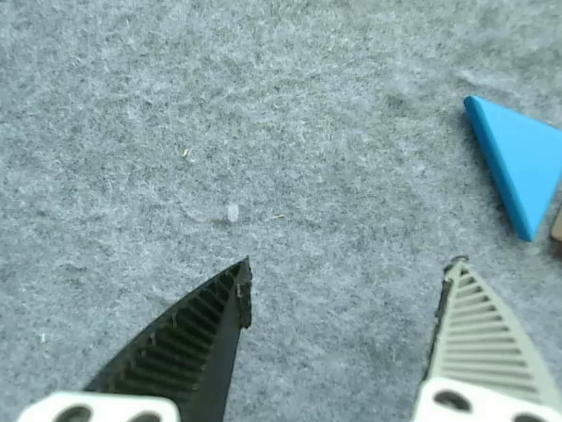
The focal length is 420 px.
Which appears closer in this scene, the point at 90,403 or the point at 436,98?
the point at 90,403

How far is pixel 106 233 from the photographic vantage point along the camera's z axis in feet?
0.48

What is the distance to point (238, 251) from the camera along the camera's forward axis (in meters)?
0.14

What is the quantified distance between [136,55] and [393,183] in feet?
0.32

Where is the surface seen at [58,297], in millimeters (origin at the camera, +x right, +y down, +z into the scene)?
(-78, 30, 149)

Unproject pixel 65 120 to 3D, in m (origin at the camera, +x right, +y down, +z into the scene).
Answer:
(-0.075, -0.032, 0.147)

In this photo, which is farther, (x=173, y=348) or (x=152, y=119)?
(x=152, y=119)

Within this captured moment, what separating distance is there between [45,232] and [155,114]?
0.06m

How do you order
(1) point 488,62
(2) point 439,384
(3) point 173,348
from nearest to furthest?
(2) point 439,384 < (3) point 173,348 < (1) point 488,62

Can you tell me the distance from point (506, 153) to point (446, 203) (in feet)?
0.07

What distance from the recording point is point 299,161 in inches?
5.57

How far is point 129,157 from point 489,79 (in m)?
0.12

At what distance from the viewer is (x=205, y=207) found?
0.14 meters

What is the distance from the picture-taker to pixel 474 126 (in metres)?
0.13

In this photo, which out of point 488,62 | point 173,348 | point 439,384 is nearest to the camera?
point 439,384

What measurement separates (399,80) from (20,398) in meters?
0.17

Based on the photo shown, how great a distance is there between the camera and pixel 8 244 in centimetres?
15.0

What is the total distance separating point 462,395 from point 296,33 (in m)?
0.12

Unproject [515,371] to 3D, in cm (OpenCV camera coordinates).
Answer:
(4.3, 2.9, 7.9)

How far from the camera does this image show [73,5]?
14.6 centimetres

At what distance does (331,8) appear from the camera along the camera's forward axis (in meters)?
0.14

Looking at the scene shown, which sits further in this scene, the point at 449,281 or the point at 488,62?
the point at 488,62

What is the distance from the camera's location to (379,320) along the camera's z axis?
0.14 m
